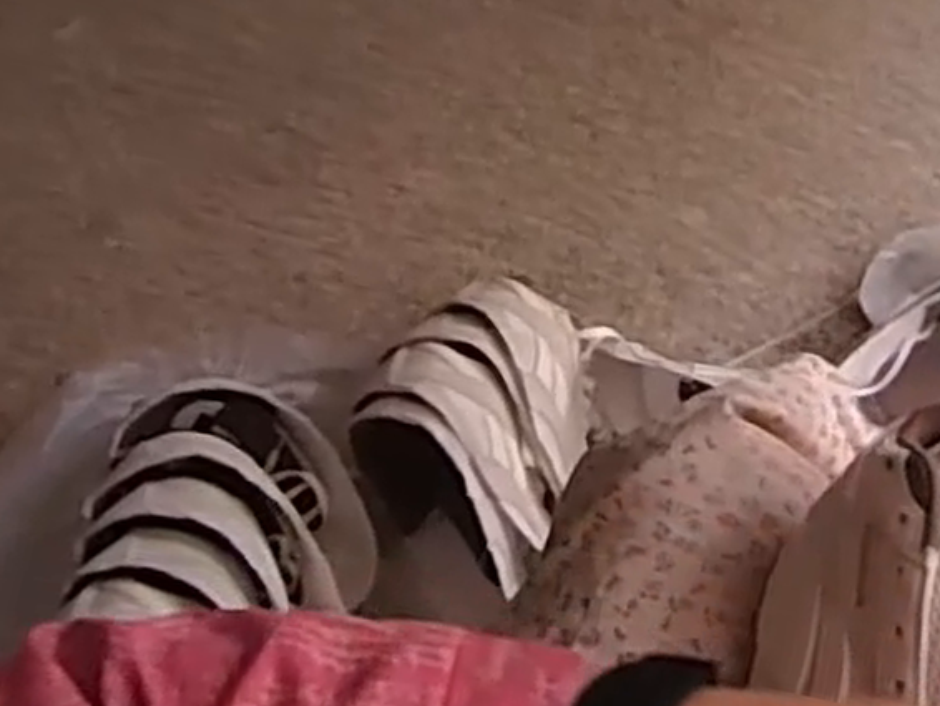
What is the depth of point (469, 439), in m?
0.893
